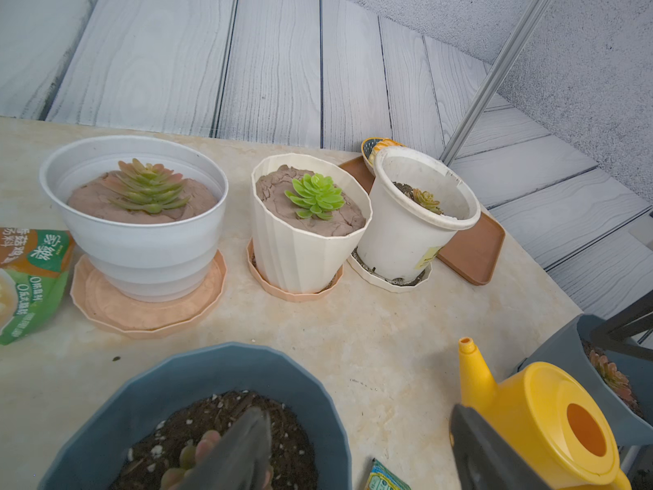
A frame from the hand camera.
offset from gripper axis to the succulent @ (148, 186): Left: 18.0 cm, then up: 3.3 cm
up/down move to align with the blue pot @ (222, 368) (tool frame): Down: 5.8 cm
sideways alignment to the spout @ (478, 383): Right: 12.7 cm
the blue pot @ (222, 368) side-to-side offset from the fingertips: Left: 8.9 cm
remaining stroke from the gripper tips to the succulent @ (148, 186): 18.1 cm
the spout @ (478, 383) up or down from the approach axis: Down
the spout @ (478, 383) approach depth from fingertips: 13.2 cm
